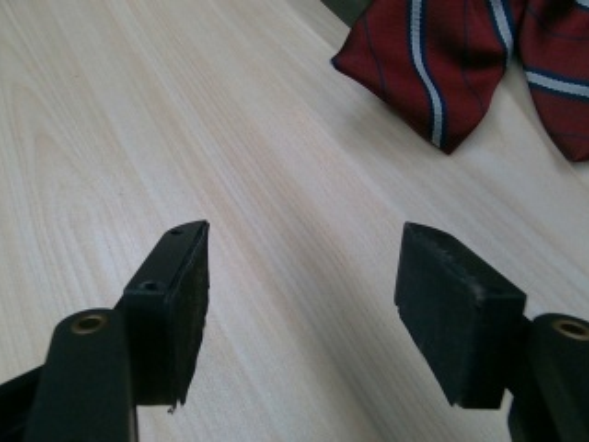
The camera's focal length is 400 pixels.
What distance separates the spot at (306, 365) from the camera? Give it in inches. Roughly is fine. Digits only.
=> 6
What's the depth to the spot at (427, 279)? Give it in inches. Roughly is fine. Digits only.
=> 3
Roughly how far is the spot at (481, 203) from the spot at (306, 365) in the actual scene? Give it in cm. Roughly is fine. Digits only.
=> 9
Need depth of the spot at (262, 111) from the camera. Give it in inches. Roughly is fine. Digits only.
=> 7
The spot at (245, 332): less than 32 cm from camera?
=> Yep
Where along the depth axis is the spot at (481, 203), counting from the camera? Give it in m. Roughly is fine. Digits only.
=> 0.16
